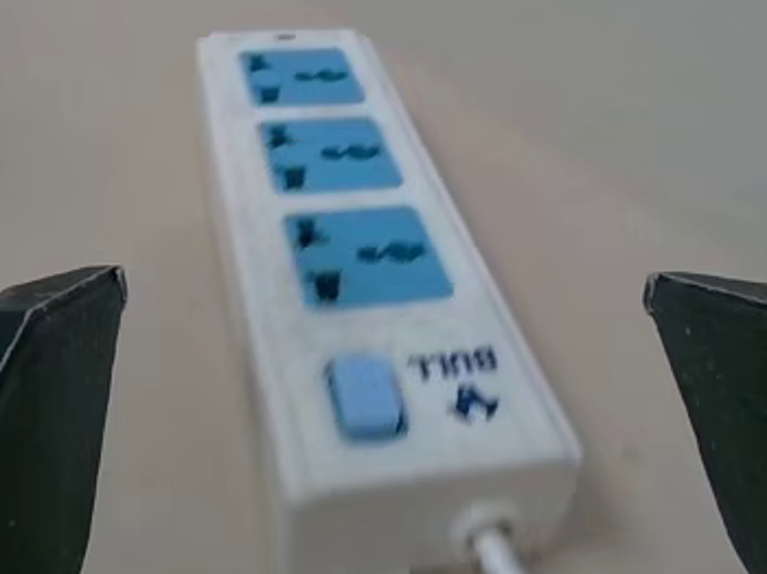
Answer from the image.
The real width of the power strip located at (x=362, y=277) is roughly 2.2 inches.
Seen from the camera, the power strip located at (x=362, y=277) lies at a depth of 7.4 inches.
